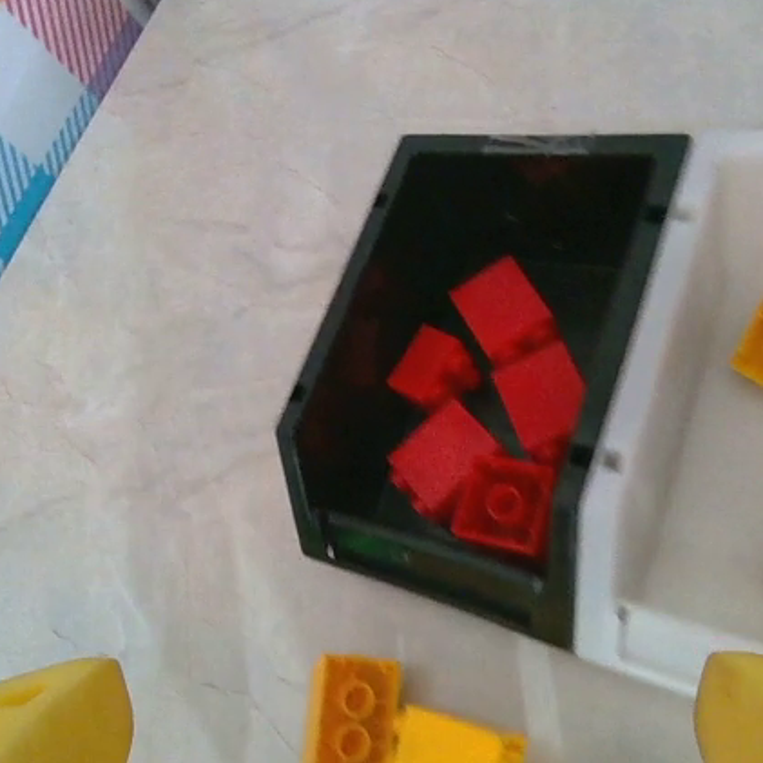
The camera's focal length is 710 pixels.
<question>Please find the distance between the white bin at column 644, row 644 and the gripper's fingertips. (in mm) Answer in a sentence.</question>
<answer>From the end effector fingertips to the white bin at column 644, row 644 it is 158 millimeters.</answer>
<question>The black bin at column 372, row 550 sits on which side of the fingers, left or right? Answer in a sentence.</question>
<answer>Relative to my fingers, the black bin at column 372, row 550 is on my left.</answer>
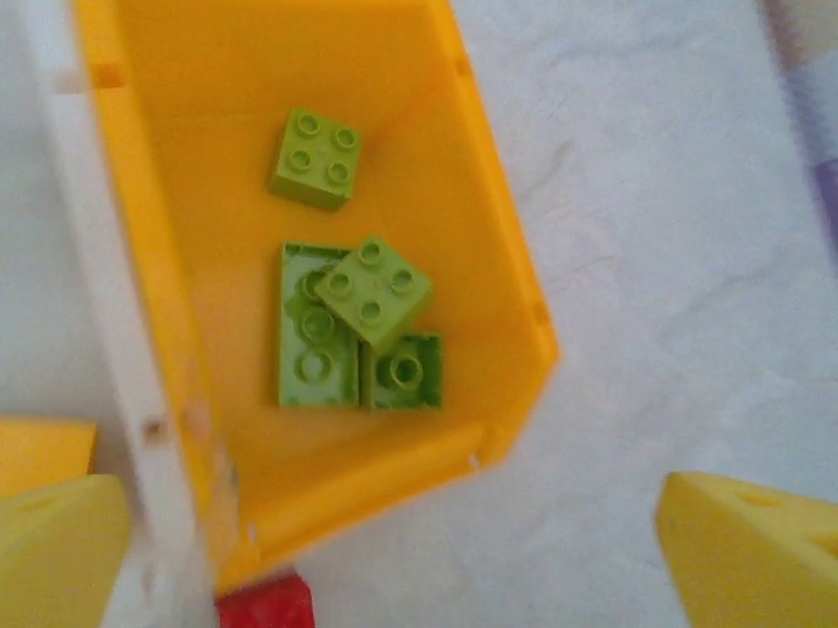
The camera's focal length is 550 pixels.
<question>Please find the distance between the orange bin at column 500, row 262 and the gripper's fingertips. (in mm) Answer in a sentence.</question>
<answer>From the end effector fingertips to the orange bin at column 500, row 262 it is 110 millimeters.</answer>
